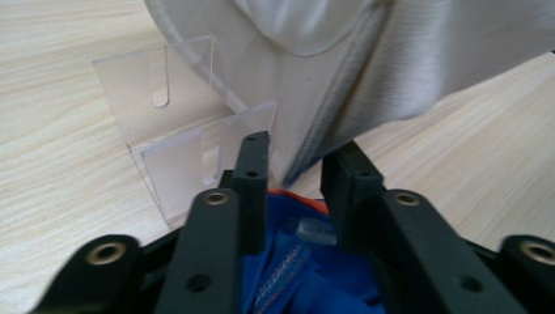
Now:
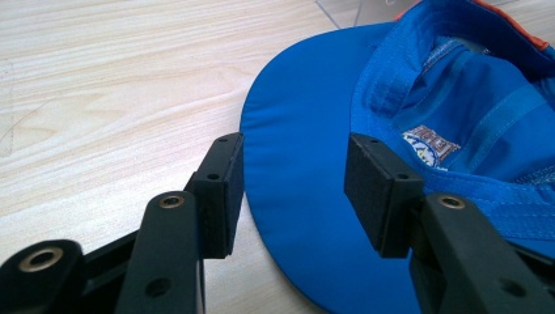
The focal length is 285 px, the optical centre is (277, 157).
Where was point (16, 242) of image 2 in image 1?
out of view
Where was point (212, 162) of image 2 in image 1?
on the gripper
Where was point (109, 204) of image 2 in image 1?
out of view
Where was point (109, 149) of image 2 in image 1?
out of view
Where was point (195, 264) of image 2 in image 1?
on the gripper
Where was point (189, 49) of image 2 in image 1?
out of view
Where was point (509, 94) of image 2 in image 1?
out of view
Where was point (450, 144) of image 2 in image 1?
out of view
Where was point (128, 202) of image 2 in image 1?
out of view
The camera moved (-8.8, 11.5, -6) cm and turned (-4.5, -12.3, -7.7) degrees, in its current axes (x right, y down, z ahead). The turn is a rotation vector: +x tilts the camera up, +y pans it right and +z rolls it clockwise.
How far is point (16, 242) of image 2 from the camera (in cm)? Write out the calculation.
Same point in image 1: out of view, so can't triangulate
Depth by eye: about 14.0 cm
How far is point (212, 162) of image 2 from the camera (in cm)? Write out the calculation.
Same point in image 1: it moves with the camera, so can't triangulate
Depth by eye: about 8.6 cm
